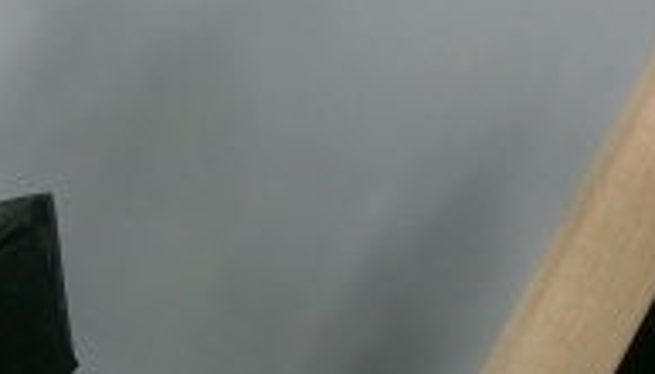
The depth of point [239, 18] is 18.3 cm.
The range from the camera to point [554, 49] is 18.2 cm.
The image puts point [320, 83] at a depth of 18.2 cm.
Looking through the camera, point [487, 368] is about 18.1 cm away.
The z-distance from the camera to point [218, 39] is 18.3 cm.
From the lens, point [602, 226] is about 18.4 cm away.
